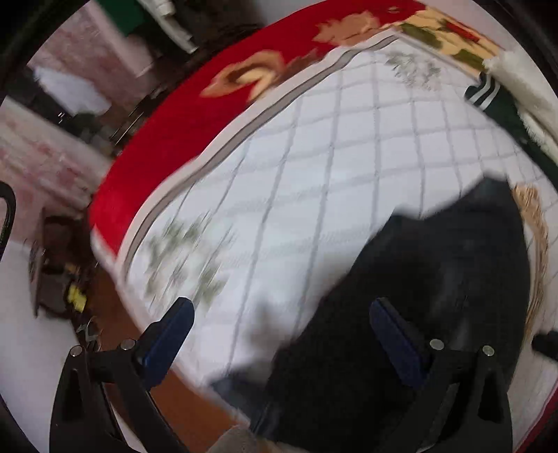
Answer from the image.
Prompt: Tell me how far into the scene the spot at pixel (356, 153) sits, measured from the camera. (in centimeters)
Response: 24.0

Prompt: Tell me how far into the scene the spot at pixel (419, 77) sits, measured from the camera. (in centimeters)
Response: 25.6

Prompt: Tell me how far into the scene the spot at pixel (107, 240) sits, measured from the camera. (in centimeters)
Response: 31.0

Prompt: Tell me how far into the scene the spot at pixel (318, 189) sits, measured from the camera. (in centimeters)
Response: 23.2

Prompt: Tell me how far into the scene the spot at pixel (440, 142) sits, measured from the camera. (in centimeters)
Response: 21.3

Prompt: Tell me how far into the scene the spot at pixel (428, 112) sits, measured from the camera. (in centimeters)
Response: 23.2

